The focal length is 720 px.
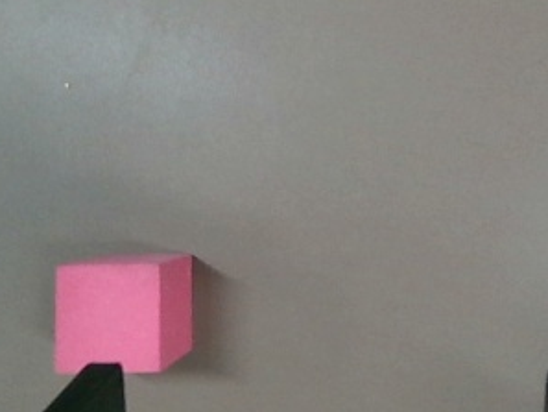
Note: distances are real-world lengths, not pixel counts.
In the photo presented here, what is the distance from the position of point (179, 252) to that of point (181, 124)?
0.081 meters

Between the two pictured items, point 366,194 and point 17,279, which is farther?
point 17,279

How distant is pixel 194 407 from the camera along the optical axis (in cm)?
47.0

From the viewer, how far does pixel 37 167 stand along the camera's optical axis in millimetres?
488

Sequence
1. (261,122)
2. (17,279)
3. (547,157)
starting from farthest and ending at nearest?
(17,279) > (261,122) > (547,157)

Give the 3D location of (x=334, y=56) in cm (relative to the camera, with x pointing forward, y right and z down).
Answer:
(45.0, 3.9, -9.5)

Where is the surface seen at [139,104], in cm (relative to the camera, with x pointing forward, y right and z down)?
(47.5, -8.5, -6.6)

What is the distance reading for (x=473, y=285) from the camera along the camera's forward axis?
436 millimetres

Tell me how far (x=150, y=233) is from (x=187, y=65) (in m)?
0.110

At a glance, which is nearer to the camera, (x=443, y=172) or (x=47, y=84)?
(x=443, y=172)

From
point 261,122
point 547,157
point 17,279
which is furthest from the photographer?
point 17,279

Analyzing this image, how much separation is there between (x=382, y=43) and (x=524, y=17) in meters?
0.092

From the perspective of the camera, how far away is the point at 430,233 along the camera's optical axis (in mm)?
440

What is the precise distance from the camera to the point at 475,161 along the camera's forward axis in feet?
1.424

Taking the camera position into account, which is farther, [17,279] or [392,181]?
[17,279]

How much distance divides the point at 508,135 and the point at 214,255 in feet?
0.654

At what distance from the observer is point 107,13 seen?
0.479 m

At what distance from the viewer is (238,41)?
18.19 inches

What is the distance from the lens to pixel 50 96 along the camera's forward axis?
0.487 m

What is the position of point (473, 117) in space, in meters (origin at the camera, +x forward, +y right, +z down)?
(0.434, 0.125, -0.055)

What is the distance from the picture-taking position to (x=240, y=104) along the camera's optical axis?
462 mm

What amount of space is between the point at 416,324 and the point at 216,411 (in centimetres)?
13.5

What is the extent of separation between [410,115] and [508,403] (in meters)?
0.187
